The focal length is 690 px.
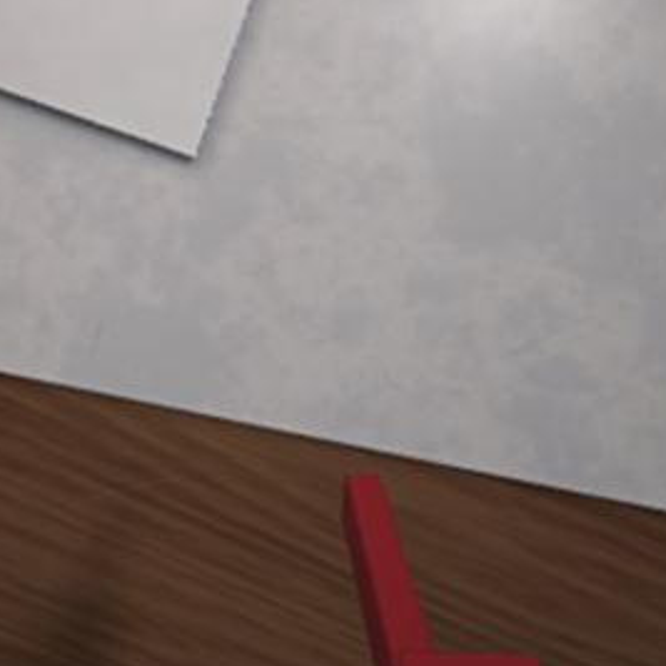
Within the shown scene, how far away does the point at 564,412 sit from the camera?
25.6 cm

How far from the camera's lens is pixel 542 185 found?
0.791ft

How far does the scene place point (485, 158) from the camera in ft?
0.778

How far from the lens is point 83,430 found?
0.240 meters

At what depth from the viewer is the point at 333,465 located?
0.830ft

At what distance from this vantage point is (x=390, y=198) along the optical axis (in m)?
0.236

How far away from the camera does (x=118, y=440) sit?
0.242 metres

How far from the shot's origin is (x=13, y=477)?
9.45 inches

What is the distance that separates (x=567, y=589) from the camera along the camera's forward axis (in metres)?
0.270
